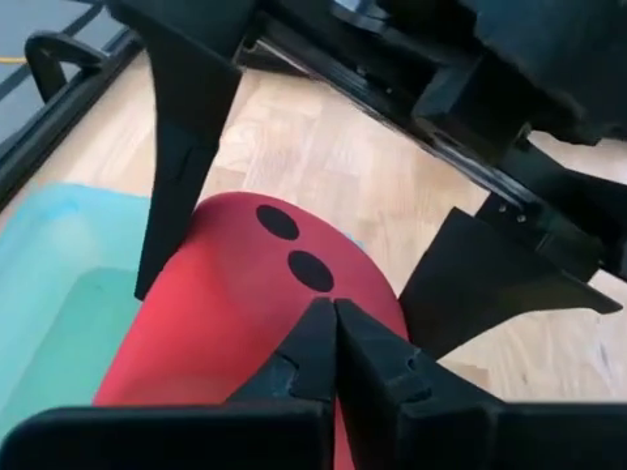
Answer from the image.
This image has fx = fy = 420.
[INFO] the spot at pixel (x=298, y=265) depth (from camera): 0.14 metres
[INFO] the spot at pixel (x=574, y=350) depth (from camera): 0.26 metres
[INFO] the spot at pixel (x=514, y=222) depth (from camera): 0.14 metres
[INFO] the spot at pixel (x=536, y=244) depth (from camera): 0.13 metres
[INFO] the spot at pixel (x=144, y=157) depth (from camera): 0.31 metres
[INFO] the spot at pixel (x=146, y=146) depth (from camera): 0.32 metres
